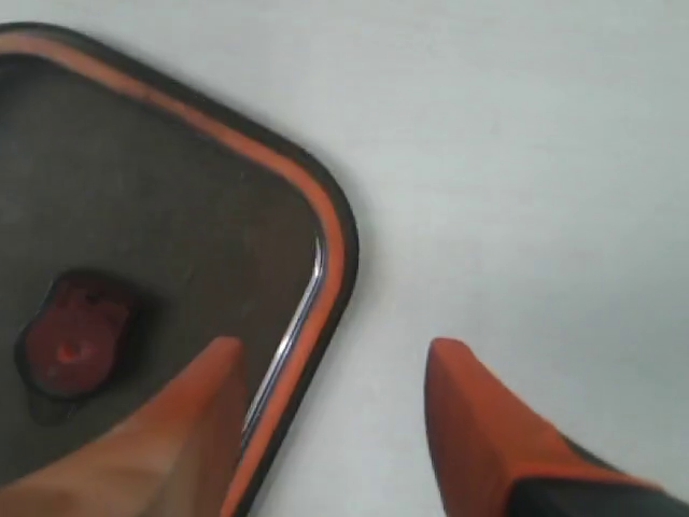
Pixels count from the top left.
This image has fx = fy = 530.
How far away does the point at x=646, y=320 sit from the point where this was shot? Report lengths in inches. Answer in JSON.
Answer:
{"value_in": 7.9}
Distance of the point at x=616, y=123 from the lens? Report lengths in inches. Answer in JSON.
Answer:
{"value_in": 7.6}
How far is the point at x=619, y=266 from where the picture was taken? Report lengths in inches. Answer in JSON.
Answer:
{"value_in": 7.8}
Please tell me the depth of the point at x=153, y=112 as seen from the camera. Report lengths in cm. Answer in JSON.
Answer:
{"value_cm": 17.7}
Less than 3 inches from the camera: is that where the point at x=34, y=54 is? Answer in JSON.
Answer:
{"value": false}
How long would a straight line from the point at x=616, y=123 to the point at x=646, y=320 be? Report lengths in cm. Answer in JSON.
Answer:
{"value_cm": 7.4}
